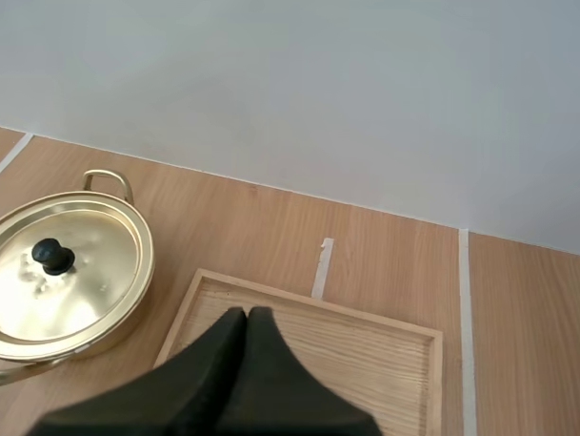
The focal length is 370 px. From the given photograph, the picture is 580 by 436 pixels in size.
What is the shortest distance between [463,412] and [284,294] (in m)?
0.204

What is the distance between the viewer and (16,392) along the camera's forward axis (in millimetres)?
339

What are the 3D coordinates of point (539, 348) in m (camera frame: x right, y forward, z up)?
(0.263, 0.383, -0.138)

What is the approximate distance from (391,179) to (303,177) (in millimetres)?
108

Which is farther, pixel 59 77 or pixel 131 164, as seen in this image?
pixel 131 164

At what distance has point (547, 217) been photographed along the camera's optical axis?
41.6cm

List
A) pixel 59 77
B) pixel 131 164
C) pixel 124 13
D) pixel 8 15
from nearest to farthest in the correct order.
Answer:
1. pixel 124 13
2. pixel 8 15
3. pixel 59 77
4. pixel 131 164

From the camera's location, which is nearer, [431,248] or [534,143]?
[534,143]

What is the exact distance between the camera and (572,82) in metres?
0.292

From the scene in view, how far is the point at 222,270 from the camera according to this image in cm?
42.2

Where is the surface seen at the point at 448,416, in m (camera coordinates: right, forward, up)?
(0.149, 0.342, -0.187)

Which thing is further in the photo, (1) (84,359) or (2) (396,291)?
(2) (396,291)

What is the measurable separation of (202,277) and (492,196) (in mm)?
333

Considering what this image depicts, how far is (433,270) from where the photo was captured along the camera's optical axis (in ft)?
1.417

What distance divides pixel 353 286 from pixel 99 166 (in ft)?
1.229

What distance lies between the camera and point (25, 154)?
511 mm

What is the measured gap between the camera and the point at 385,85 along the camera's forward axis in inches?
13.19

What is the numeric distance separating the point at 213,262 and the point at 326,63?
0.244 meters

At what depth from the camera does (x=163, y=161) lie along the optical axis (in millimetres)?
511

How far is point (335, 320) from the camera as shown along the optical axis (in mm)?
383

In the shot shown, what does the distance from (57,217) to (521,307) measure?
1.663ft

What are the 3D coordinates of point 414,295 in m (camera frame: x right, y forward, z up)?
(0.140, 0.412, -0.087)

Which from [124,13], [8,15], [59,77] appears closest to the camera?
[124,13]
